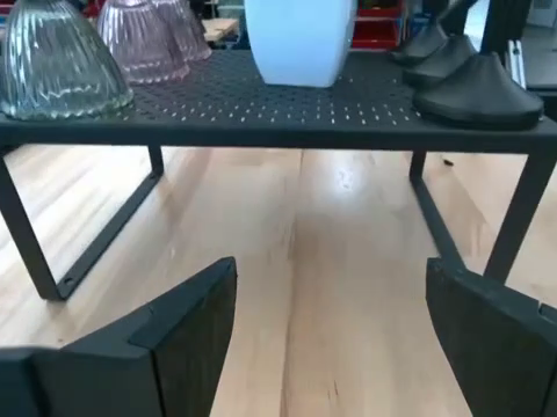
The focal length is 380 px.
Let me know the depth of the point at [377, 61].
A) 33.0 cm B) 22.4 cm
A)
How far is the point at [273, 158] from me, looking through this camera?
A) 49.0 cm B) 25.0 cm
A)
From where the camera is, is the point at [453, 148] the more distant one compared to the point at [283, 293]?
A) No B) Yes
A)
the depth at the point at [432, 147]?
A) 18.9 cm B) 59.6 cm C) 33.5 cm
A)
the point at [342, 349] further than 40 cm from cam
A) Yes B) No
B)
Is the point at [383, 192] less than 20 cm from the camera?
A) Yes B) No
B)
